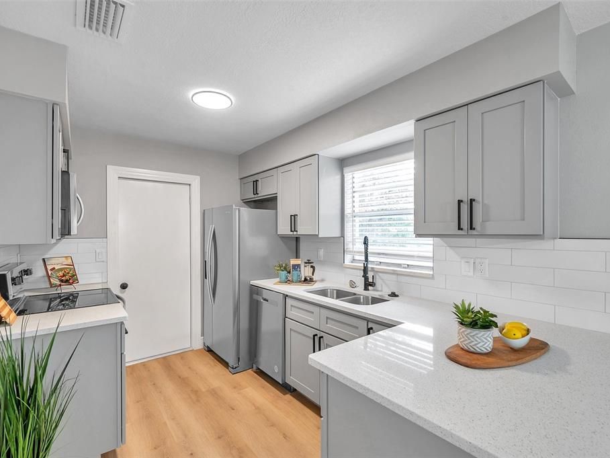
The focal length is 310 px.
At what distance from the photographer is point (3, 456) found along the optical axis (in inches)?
40.9

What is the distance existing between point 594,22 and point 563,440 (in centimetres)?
190

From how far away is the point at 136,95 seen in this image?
7.83 ft

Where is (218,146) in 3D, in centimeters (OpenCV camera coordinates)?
(-104, -98, 378)

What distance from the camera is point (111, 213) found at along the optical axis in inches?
129

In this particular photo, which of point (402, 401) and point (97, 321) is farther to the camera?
point (97, 321)

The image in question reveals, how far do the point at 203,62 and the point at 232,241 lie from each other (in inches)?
66.2

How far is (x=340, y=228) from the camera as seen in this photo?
313 cm

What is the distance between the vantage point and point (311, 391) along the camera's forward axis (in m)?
2.44

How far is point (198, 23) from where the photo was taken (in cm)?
158

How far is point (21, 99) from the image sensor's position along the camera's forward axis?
1658 millimetres

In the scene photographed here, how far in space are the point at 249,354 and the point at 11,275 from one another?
2.01m

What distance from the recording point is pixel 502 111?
163 cm

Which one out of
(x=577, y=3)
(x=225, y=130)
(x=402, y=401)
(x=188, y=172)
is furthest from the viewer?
(x=188, y=172)

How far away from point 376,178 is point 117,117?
2388 millimetres

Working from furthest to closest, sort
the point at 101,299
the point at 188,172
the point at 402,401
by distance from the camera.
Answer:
the point at 188,172, the point at 101,299, the point at 402,401

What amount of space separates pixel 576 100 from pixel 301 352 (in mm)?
2429

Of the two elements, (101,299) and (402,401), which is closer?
(402,401)

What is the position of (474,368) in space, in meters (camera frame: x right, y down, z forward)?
(0.64, 0.53, 1.16)

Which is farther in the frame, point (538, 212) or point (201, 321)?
point (201, 321)

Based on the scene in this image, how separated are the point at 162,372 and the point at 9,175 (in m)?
2.32

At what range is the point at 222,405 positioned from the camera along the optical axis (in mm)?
2560

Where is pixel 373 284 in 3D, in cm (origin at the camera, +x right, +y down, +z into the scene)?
(58, 47, 265)
